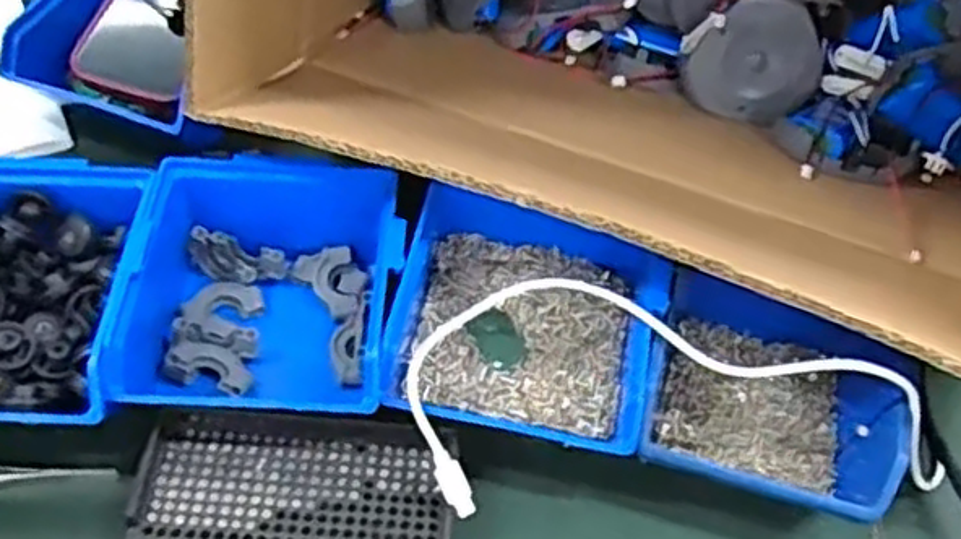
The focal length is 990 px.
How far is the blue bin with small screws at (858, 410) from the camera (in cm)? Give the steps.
Opposite edges: (649, 358), (909, 435)
Actual size ≈ 12.6 cm
Size in pixels = sqrt((909 - 649)^2 + (435 - 358)^2) = 271 px
Distance = focal length * actual size / size in pixels = 990 * 12.6 / 271 = 46.0 cm
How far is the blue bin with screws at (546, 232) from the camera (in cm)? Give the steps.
Opposite edges: (395, 293), (650, 348)
Actual size ≈ 12.4 cm
Size in pixels = sqrt((650 - 395)^2 + (348 - 293)^2) = 261 px
Distance = focal length * actual size / size in pixels = 990 * 12.4 / 261 = 47.0 cm
